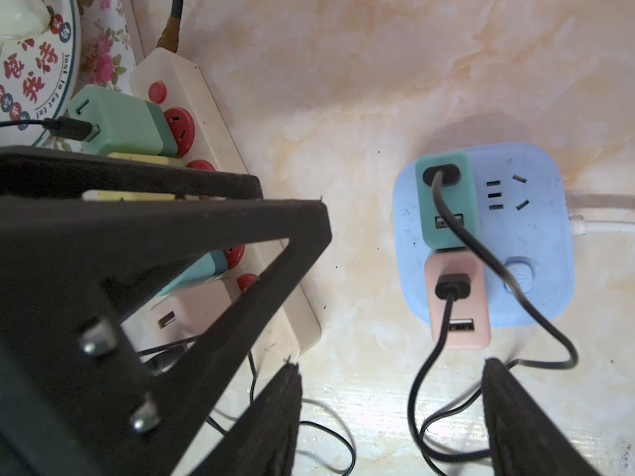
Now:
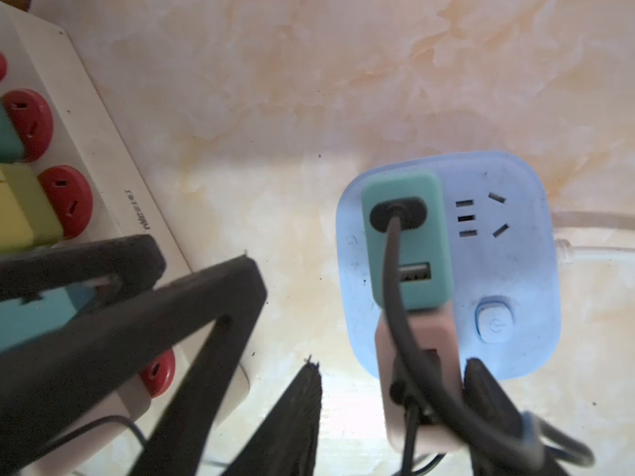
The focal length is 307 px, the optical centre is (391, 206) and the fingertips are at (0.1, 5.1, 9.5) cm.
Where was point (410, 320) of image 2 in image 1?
[448, 256]
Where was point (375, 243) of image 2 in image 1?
[426, 193]
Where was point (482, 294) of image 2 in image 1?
[507, 255]
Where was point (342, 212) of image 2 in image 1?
[397, 193]
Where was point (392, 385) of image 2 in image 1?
[437, 286]
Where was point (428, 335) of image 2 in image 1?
[461, 263]
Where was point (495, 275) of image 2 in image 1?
[518, 240]
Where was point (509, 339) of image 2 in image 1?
[529, 291]
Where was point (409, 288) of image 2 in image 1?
[447, 231]
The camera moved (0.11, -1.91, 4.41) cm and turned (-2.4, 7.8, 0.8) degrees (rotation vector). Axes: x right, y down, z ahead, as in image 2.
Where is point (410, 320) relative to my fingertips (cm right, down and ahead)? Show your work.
Same point in image 1: (448, 256)
Lens distortion: small
With the camera's turn undone = (448, 256) rotated by (2.4, -7.8, -0.8) degrees = (406, 242)
Parallax in y = 242 - 320 = -78 px
Pixels from centre = 242 - 206 = 36 px
Depth = (focal length * move down - pixels from centre * move ahead) / parallax = (307 * (-1.91) - 36 * 4.41) / (-78) = (-586.37 - 158.76) / (-78) = -745.13 / (-78) = 9.6 cm
Right of the camera: about 0.6 cm
Down from the camera: about 3.3 cm
From the fingertips = (right, down, depth) - fingertips = (0.6, 3.3, 9.6) - (0.1, 5.1, 9.5) = (0.5, -1.8, 0.1) cm
If I closed now, would that point be between the fingertips? maybe
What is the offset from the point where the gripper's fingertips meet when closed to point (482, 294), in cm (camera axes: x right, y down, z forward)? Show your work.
Same point in image 1: (507, 255)
Lens distortion: small
With the camera's turn undone = (507, 255) rotated by (2.4, -7.8, -0.8) degrees = (461, 239)
Parallax in y = 239 - 294 = -55 px
Pixels from centre = 239 - 206 = 33 px
Depth = (focal length * move down - pixels from centre * move ahead) / parallax = (307 * (-1.91) - 33 * 4.41) / (-55) = (-586.37 - 145.53) / (-55) = -731.9 / (-55) = 13.3 cm
Right of the camera: about 4.0 cm
Down from the camera: about 3.6 cm
From the fingertips = (right, down, depth) - fingertips = (4.0, 3.6, 13.3) - (0.1, 5.1, 9.5) = (3.9, -1.5, 3.8) cm
If I closed now, would that point be between the fingertips? no
